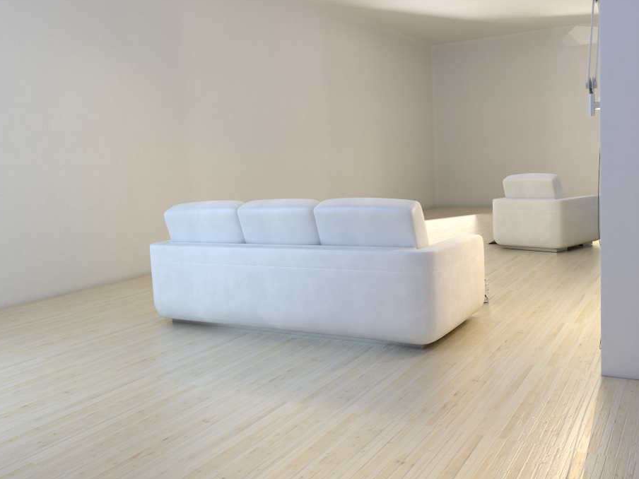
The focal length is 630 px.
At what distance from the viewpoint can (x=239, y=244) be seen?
4108 mm

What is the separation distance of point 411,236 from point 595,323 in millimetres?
1367

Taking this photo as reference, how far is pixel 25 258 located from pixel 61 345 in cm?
180

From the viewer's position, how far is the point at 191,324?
4399mm

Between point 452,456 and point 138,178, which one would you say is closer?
point 452,456

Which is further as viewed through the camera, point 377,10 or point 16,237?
point 377,10

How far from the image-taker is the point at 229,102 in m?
7.83

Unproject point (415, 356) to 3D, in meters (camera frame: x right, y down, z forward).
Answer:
(0.52, 0.64, 3.41)

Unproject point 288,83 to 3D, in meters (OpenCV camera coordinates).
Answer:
(-0.44, -2.24, 8.96)

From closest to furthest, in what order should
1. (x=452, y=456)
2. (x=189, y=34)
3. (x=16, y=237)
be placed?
(x=452, y=456) < (x=16, y=237) < (x=189, y=34)

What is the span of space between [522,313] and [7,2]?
4.84 m

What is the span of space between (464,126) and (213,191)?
774 cm

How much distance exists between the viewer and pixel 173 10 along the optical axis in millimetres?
6977

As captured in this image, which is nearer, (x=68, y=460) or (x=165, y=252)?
(x=68, y=460)

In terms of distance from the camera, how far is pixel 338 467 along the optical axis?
2.21m

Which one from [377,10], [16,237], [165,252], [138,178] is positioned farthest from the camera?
[377,10]

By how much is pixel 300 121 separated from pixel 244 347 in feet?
19.6

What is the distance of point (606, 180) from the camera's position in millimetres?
2838

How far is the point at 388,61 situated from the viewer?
1186 centimetres

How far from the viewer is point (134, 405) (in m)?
2.92

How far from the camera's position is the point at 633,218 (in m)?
2.80

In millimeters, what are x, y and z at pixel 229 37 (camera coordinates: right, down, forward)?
(-1124, -2519, 7817)

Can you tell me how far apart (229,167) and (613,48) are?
5.65 meters
